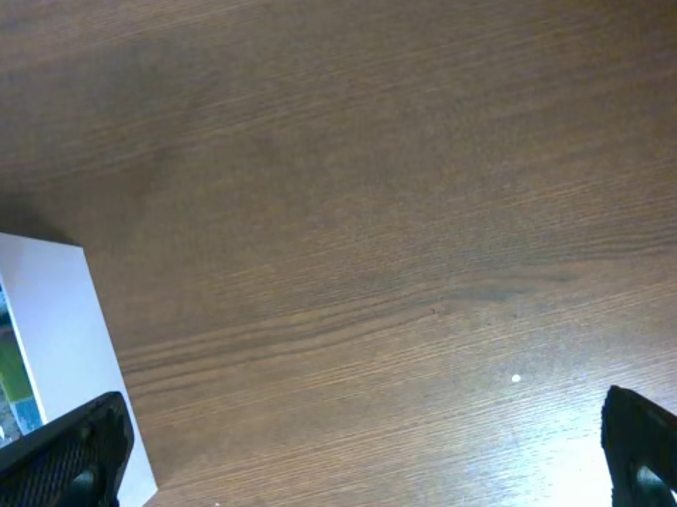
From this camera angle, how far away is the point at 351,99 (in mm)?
354

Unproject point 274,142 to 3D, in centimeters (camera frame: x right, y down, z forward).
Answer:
(-4.9, -8.5, 35.2)

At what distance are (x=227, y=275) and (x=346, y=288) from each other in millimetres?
89

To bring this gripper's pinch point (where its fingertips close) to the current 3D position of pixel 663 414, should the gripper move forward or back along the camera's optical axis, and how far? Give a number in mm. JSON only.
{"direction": "back", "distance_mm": 17}

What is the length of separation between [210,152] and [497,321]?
25.1cm

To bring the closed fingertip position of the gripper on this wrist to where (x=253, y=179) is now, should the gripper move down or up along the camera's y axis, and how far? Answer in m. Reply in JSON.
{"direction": "up", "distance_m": 0.091}

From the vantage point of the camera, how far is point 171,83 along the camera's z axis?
0.36m

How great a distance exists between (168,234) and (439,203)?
0.21 meters

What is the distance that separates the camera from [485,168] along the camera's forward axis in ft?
1.13

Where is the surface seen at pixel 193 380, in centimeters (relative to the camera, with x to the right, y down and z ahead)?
(-10.6, 9.4, 33.8)

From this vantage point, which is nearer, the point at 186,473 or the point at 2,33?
the point at 186,473

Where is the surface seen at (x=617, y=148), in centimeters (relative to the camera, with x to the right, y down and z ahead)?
(21.4, -8.1, 34.3)

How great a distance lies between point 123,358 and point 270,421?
0.389 feet

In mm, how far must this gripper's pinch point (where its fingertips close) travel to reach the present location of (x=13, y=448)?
57

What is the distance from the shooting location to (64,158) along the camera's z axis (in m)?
0.36

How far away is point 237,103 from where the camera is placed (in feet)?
1.17

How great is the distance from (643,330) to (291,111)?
1.021 feet

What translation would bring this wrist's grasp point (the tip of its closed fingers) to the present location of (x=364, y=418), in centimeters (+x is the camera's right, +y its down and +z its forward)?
(1.7, 8.6, 23.6)

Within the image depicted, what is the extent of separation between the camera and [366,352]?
1.101 feet

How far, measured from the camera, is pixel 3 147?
0.36 metres

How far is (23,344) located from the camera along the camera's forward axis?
0.25 m

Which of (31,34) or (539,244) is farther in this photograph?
(31,34)

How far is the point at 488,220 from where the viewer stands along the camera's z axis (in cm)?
34.1

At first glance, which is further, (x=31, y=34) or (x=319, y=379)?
(x=31, y=34)

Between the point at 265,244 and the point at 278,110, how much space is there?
0.10 metres
